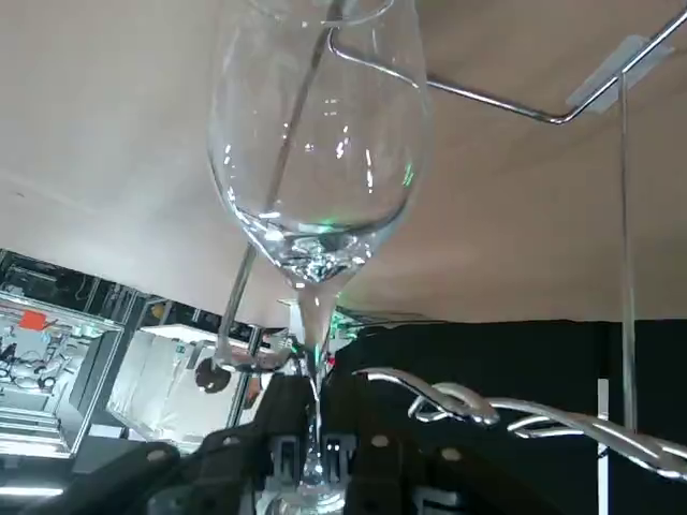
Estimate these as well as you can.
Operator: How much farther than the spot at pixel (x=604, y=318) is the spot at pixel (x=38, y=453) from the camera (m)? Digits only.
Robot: 3.540
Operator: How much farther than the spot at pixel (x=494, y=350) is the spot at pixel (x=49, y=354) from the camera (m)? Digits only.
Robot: 3.477
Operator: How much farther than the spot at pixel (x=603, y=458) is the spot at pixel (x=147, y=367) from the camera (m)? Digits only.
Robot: 2.994
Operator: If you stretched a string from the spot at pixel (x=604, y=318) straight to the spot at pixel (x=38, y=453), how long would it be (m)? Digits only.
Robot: 5.463
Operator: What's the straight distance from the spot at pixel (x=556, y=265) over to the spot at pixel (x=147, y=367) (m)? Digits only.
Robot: 4.354
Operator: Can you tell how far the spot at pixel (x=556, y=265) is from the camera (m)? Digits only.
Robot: 0.591
